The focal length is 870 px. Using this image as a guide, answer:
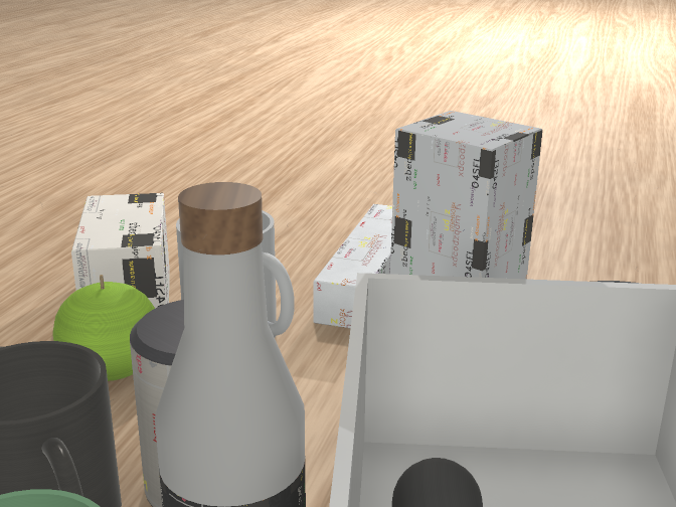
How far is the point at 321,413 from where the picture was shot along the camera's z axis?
23.36 inches

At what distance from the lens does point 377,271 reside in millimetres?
715

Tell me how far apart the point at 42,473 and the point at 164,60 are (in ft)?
4.460

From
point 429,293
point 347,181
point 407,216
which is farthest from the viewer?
point 347,181

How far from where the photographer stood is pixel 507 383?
1.754 ft

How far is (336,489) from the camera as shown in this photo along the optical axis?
1.102 feet

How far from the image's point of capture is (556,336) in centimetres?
51.9

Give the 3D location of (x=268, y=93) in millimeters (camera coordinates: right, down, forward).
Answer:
(-117, -270, 1461)

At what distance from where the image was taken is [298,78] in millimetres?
1565

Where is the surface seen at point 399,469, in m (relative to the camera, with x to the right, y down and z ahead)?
(0.038, 0.133, 0.534)

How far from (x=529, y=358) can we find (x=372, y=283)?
0.108m

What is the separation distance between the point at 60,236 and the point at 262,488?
0.606 meters

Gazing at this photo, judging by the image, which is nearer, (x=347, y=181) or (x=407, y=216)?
(x=407, y=216)

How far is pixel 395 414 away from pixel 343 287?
16.4cm

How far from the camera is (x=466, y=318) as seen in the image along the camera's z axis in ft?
1.701

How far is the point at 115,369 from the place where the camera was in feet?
1.981
